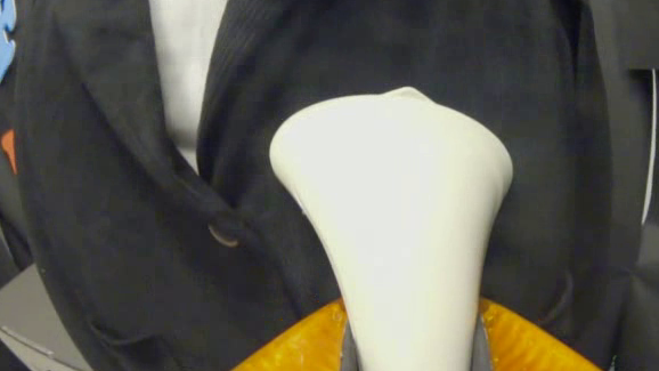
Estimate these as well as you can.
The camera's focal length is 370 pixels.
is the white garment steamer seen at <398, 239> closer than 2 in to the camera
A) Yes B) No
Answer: B
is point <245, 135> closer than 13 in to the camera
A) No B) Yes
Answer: B
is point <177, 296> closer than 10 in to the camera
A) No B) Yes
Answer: B
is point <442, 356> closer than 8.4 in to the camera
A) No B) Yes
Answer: B
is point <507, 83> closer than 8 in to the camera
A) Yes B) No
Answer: A
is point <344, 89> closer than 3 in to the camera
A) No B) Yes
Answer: A
